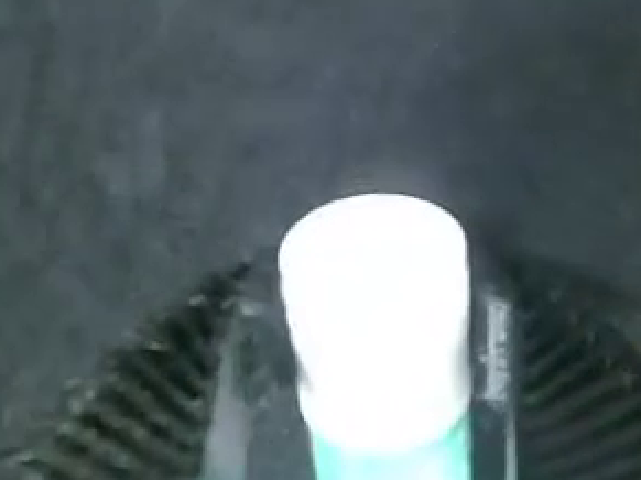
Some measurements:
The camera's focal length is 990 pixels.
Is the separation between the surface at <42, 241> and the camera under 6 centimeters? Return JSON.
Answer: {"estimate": false}
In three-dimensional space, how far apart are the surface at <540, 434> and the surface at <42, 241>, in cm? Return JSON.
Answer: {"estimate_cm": 6.4}
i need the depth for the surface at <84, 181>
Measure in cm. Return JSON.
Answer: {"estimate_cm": 11.8}
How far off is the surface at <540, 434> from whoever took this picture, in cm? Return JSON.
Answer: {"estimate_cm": 9.8}
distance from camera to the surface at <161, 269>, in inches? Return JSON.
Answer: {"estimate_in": 4.9}
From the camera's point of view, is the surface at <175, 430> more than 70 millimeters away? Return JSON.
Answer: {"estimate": true}
